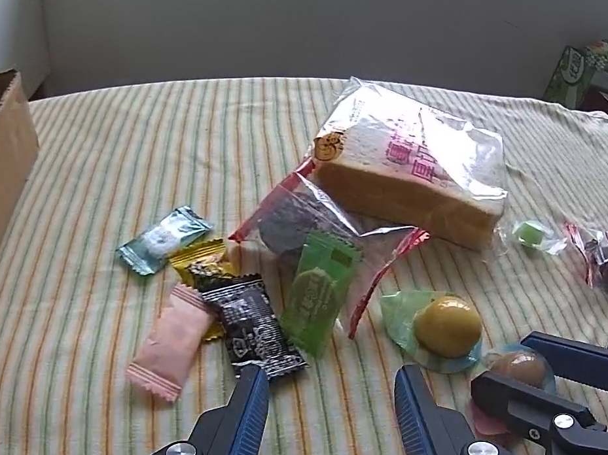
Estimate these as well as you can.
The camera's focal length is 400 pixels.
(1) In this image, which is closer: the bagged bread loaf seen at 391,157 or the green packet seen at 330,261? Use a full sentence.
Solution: Between the bagged bread loaf seen at 391,157 and the green packet seen at 330,261, the one that comes first in depth is the green packet.
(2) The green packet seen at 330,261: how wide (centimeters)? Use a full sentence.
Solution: The true width of the green packet seen at 330,261 is 2.2 cm.
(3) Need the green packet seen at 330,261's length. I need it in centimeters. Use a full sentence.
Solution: Along its longest axis, the green packet seen at 330,261 measures 4.7 cm.
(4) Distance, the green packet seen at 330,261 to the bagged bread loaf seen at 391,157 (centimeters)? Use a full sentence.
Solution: Measured in 3D, the distance from the green packet seen at 330,261 to the bagged bread loaf seen at 391,157 is 7.7 cm.
